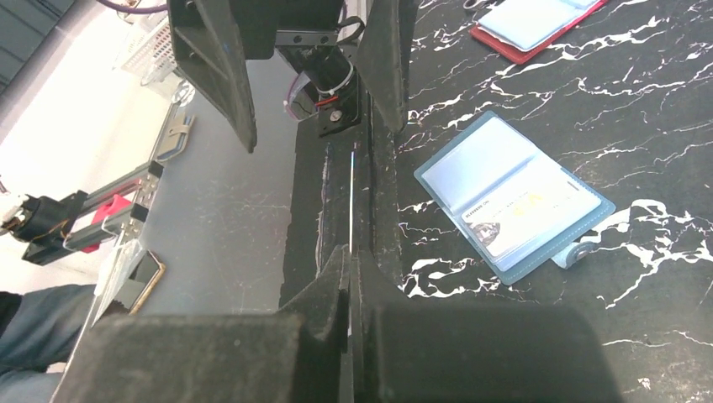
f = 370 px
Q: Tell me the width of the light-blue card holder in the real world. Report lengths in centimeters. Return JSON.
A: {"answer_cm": 10.2}
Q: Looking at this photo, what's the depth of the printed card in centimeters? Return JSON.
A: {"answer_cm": 31.6}
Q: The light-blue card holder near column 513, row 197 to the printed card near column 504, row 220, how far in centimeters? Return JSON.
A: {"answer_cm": 2.3}
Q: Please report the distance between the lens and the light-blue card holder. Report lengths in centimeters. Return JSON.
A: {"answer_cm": 32.1}
